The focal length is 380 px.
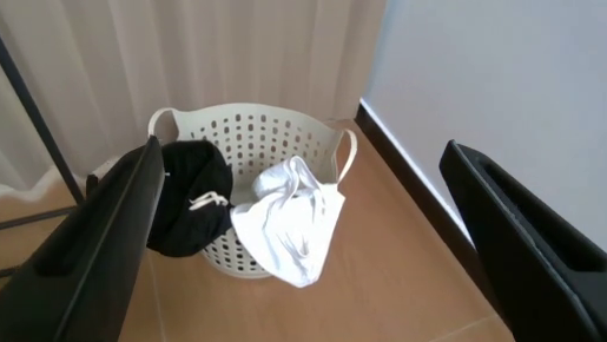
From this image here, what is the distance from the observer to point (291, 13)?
1.094 m

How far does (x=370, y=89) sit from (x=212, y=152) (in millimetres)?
797

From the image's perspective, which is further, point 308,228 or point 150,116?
point 150,116

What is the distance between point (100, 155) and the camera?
120.2 cm

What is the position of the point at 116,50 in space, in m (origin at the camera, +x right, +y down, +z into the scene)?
(-0.481, -0.311, 0.947)

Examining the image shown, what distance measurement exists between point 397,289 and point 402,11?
0.803 metres

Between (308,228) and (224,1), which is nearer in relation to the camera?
(308,228)

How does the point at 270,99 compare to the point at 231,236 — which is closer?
the point at 231,236

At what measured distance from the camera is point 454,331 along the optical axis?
1021 mm

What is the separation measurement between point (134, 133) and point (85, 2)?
41.5 centimetres

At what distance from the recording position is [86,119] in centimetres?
108.9

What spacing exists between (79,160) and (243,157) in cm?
51.3

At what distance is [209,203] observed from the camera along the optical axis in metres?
0.753

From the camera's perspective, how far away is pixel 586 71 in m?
0.744

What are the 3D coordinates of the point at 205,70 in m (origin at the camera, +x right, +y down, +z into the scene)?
(-0.285, -0.294, 1.098)

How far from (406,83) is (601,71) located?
1.797ft

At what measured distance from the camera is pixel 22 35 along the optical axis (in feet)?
2.716

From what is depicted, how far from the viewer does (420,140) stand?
4.010 ft

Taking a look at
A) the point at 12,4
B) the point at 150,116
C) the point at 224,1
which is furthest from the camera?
the point at 150,116

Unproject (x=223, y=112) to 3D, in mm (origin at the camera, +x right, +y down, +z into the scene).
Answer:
(-216, -157, 1021)

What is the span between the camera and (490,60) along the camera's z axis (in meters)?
0.923

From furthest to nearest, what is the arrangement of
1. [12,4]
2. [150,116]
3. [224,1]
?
[150,116]
[224,1]
[12,4]

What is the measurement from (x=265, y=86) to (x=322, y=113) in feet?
0.941
